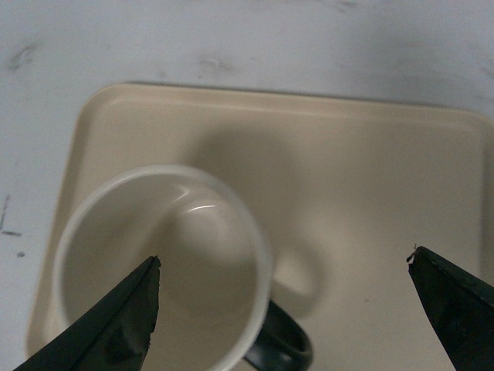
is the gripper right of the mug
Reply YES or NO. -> YES
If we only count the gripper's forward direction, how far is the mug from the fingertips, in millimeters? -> The along-axis distance from the fingertips to the mug works out to 99mm.
